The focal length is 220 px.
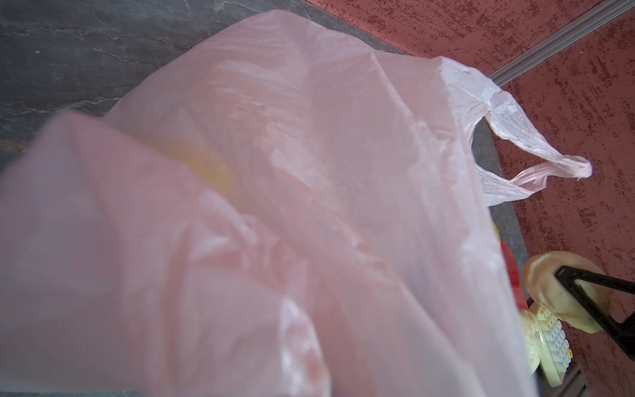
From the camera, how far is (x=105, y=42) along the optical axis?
0.224 m

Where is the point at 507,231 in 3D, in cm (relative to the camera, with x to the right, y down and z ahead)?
(46.8, 7.9, 54.3)

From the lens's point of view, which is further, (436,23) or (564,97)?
(564,97)

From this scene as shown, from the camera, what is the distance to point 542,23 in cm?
53.0

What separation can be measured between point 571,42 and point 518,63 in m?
0.099

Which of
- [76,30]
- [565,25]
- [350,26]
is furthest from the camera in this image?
[565,25]

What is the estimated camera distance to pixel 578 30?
537 mm

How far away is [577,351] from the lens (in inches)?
21.22

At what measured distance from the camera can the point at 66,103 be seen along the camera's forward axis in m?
0.197

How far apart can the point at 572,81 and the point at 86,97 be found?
943 millimetres

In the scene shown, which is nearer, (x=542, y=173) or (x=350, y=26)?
(x=542, y=173)

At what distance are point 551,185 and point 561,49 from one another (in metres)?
0.326

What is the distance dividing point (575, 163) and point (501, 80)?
2.058ft

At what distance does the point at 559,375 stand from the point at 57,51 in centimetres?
88.1

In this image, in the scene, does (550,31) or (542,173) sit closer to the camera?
(542,173)

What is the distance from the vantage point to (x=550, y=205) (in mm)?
588

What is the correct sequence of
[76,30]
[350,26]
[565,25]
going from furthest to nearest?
[565,25], [350,26], [76,30]

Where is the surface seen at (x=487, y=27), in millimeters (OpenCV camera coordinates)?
(401, -368, 518)

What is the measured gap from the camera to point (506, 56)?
0.615 m

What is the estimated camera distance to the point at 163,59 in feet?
0.813

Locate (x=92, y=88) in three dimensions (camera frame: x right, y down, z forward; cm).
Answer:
(-20.9, -9.5, 20.9)

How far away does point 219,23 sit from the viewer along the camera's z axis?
0.967ft

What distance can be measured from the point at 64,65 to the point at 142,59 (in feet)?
0.200
